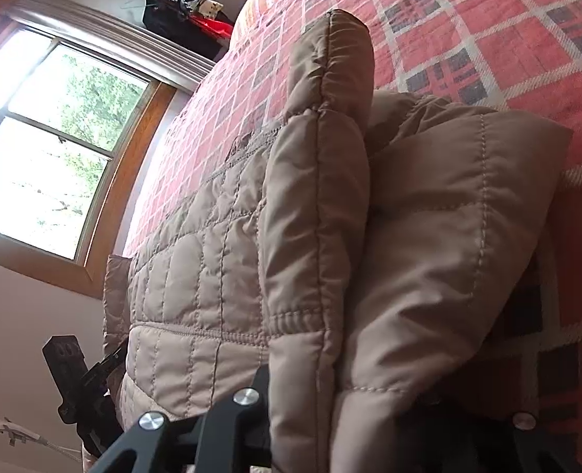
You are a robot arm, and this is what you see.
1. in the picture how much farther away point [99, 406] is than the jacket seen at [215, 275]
about 13.3 cm
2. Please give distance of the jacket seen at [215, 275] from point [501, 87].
about 19.2 cm
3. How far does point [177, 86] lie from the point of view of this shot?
about 194.1 cm
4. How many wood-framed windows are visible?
There is one wood-framed window visible.
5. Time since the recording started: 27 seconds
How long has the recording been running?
27 seconds
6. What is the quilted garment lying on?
A reddish plaid cloth
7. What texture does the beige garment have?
It has a quilted texture with stitched seams.
